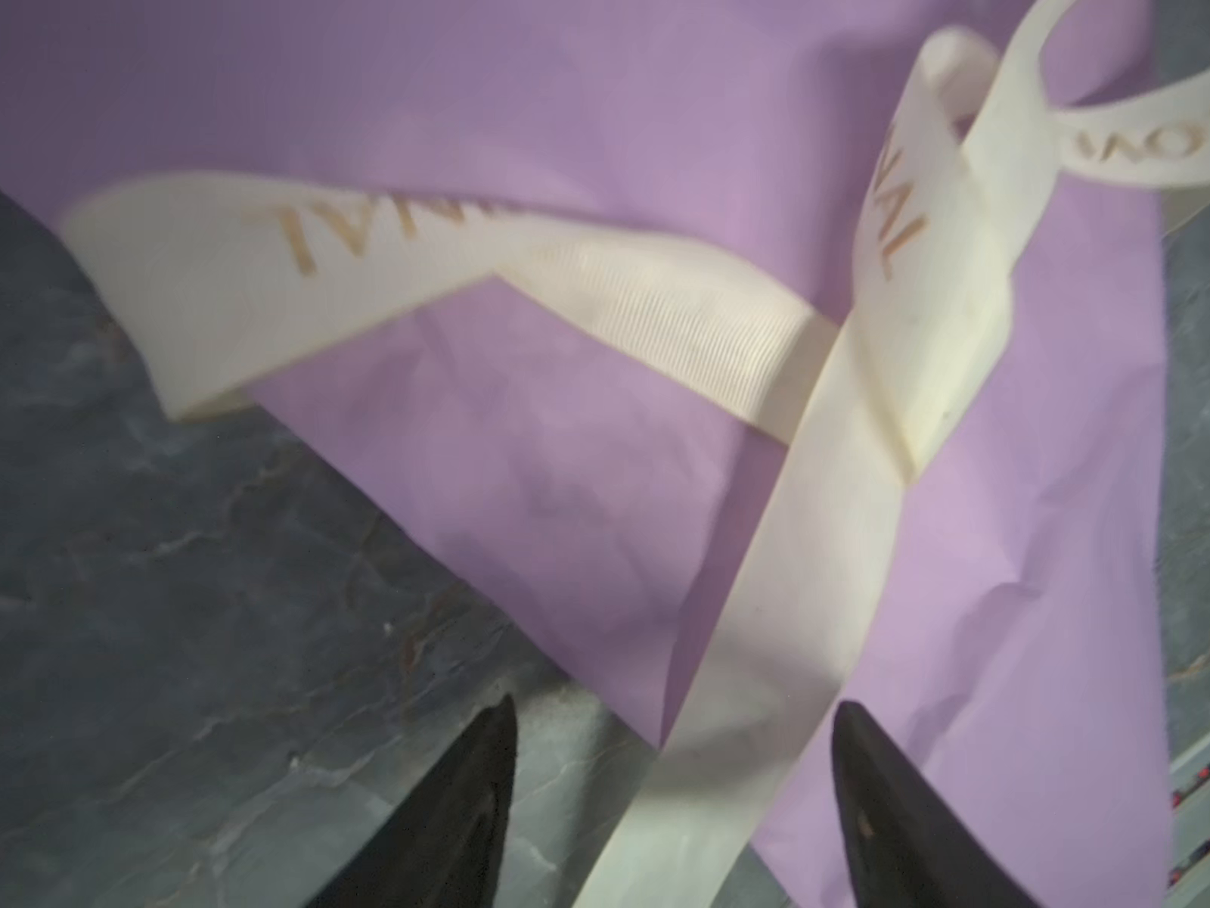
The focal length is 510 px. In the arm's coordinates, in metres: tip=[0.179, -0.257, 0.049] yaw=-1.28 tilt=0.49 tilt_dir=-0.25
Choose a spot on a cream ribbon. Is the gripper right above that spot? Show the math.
Cream ribbon: at (710, 316)
Spot straight below the gripper: (616, 650)
Offset right in the image ≈ 0.011 m
Offset up in the image ≈ 0.074 m
Image right, in the arm's axes = (cos(yaw), sin(yaw)) = (cos(-1.28), sin(-1.28)) = (0.287, -0.958)
Image up, in the arm's axes = (-sin(yaw), cos(yaw)) = (0.958, 0.287)
Move = offset right · image right + offset up · image up = 0.011 · (0.287, -0.958) + 0.074 · (0.958, 0.287) = (0.074, 0.011) m
Goal = tip + move = (0.179, -0.257) + (0.074, 0.011) = (0.253, -0.246) m
Length of the move = √(0.074² + 0.011²) = 0.075 m
Lined up (within 0.02 m)? 0.075 ≥ 0.02, so no
